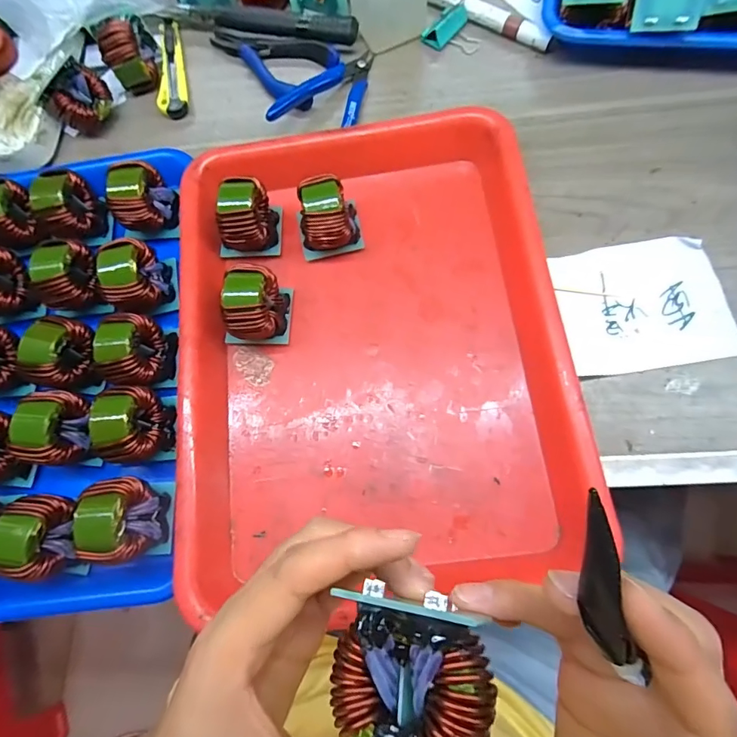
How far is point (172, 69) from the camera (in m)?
0.406
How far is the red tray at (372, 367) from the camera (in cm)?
30.6
